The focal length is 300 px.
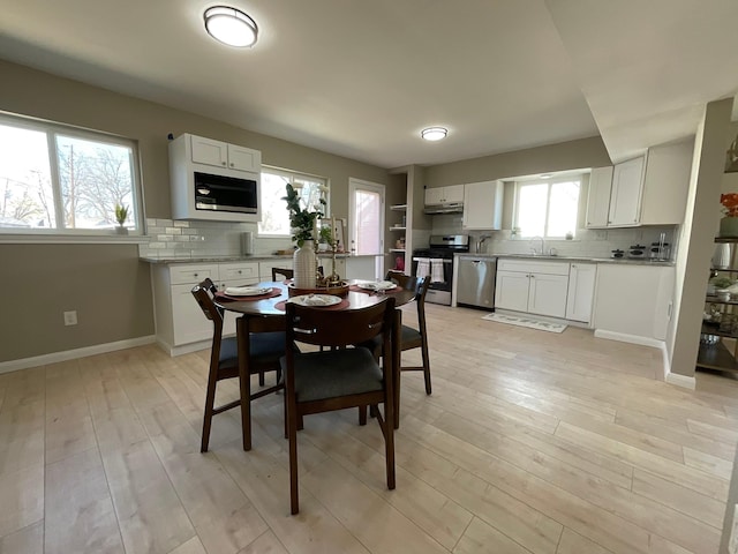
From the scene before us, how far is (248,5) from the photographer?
1711 mm

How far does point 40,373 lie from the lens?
2.39 metres

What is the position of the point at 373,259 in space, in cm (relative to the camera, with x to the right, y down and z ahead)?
(6, -28, 470)

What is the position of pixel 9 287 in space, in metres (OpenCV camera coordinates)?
(-2.91, 0.09, 2.39)

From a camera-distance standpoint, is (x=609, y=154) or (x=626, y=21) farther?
(x=609, y=154)

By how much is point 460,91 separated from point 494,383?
255cm

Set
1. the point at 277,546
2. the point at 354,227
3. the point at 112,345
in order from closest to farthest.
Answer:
the point at 277,546
the point at 112,345
the point at 354,227

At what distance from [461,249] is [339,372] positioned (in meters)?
4.30

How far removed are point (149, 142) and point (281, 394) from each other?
2.83 m

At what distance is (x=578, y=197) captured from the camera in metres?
4.25

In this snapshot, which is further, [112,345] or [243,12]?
[112,345]

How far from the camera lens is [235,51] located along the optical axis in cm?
213

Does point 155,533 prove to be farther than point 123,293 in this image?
No

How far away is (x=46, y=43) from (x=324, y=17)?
2029 millimetres

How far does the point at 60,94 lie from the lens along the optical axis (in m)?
2.50

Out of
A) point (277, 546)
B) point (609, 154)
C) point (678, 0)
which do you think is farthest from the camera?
point (609, 154)

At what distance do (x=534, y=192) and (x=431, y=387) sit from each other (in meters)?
3.89

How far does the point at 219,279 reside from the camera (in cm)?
299

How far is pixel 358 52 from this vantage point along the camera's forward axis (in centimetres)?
214

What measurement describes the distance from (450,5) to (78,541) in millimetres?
3027

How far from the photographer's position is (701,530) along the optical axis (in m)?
1.15

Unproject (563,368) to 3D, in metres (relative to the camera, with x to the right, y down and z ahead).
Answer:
(1.71, 0.81, 2.60)

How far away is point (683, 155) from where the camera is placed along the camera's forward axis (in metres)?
3.03
